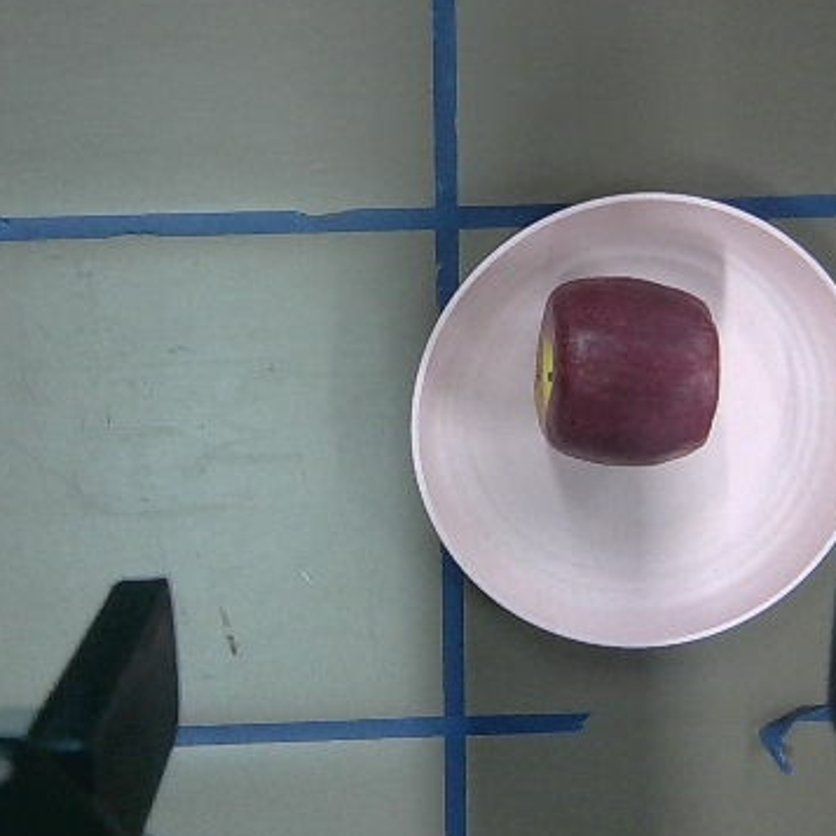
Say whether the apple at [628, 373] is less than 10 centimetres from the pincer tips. no
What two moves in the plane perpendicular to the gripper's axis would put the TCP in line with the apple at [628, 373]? right 5.9 centimetres; down 2.4 centimetres
